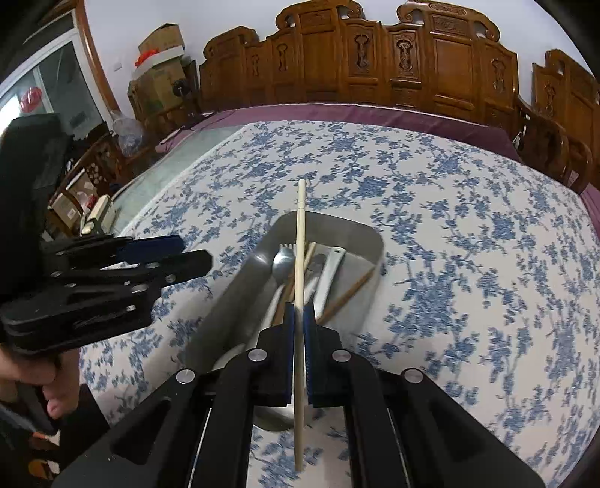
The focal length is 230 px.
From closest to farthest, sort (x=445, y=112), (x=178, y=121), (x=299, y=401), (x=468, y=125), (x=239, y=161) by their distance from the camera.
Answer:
(x=299, y=401) → (x=239, y=161) → (x=468, y=125) → (x=445, y=112) → (x=178, y=121)

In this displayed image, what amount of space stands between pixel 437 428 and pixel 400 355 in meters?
0.169

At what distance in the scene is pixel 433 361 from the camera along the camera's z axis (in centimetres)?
17.8

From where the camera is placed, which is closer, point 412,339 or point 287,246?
point 412,339

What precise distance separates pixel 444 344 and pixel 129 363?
387mm

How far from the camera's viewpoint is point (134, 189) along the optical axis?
59.6cm

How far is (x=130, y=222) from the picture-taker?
45.4 centimetres

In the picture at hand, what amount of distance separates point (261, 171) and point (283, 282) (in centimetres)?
27.9

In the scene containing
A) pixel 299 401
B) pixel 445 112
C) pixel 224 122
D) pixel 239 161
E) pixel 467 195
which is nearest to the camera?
pixel 299 401

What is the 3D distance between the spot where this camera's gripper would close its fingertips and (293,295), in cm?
10.8

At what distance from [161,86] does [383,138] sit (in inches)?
69.51

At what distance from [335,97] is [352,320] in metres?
1.229

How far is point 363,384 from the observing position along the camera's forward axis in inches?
2.48

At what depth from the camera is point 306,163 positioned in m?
0.431

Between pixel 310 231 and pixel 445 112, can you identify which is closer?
pixel 310 231

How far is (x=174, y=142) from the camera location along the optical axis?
1150mm

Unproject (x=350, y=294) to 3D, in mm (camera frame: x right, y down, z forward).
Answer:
(55, 44, 242)

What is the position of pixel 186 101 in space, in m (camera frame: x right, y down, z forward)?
(-0.866, -1.168, 1.347)

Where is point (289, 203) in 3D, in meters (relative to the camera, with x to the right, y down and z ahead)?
(-0.015, -0.079, 0.361)

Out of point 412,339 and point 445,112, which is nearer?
point 412,339

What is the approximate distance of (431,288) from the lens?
0.742ft

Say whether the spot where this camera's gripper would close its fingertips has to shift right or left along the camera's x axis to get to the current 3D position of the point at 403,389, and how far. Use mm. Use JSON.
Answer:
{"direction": "right", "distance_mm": 33}

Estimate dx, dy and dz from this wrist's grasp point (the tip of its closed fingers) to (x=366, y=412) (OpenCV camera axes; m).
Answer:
(0.018, 0.008, -0.078)

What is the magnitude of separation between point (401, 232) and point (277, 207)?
192 millimetres

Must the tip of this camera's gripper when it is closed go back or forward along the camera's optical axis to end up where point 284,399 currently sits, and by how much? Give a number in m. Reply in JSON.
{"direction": "back", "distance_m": 0.064}

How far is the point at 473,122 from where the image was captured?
0.717 meters

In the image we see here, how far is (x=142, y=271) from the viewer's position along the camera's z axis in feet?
0.331
